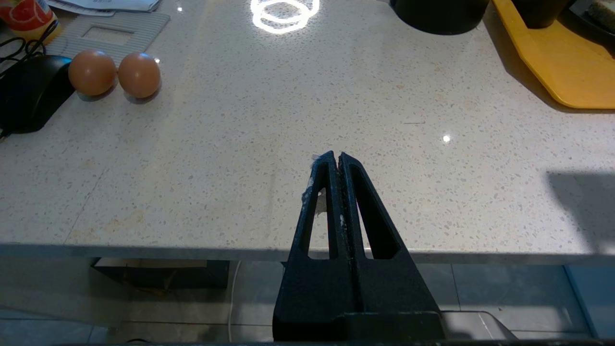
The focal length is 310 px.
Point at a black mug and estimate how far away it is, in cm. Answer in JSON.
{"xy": [443, 17], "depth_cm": 42.9}
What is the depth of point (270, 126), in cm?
35.7
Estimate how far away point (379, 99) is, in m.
0.380
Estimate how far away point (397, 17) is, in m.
0.473
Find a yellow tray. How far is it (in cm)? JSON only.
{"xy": [569, 61], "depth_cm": 41.9}
